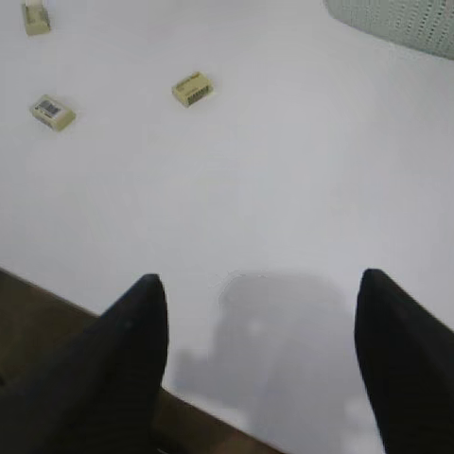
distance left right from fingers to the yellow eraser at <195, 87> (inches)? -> left 2.2 inches
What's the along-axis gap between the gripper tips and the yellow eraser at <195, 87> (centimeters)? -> 33.2 centimeters
